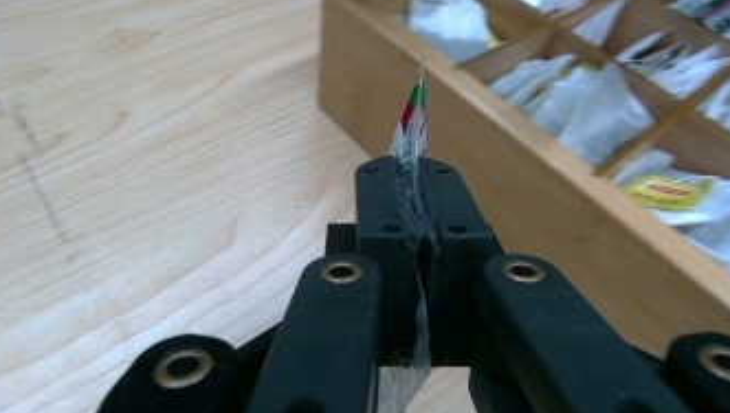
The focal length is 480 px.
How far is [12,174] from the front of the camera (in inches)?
9.10

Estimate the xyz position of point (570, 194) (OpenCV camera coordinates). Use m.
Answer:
(0.072, -0.004, 0.167)

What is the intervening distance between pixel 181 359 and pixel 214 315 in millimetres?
144

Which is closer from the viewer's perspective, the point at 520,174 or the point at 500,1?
the point at 520,174

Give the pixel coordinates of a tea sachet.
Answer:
(410,121)

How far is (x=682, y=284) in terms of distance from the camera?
14.9 centimetres

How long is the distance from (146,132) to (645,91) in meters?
0.244

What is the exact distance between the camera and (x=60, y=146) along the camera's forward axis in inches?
9.63

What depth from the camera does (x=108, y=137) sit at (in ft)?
0.824

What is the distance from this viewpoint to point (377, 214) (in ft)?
0.305

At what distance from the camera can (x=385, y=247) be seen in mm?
85

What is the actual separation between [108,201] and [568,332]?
222mm

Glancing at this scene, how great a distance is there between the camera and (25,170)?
0.765 ft

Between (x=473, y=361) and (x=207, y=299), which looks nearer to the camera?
(x=473, y=361)

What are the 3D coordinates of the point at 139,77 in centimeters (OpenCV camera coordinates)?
(-13.2, -7.6, 28.1)

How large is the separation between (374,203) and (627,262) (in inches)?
4.34

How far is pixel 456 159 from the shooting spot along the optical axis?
0.207 meters

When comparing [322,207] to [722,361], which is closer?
[722,361]
